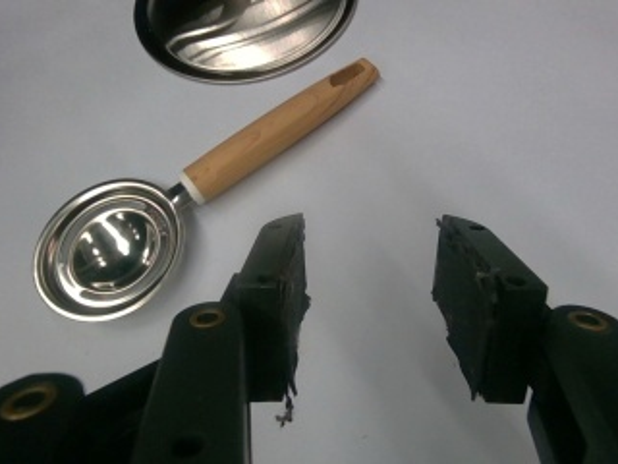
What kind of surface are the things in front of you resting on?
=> A plain, pale surface
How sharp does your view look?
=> Slightly soft and grainy
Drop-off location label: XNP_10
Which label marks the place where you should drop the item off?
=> XNP_10
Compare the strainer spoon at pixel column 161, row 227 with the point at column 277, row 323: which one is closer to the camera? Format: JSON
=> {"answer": "point at column 277, row 323"}
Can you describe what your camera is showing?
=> Between and beyond your open black gripper fingers, a round metal utensil with a wooden handle lies on a pale surface, with part of a shiny metal object at the top edge.
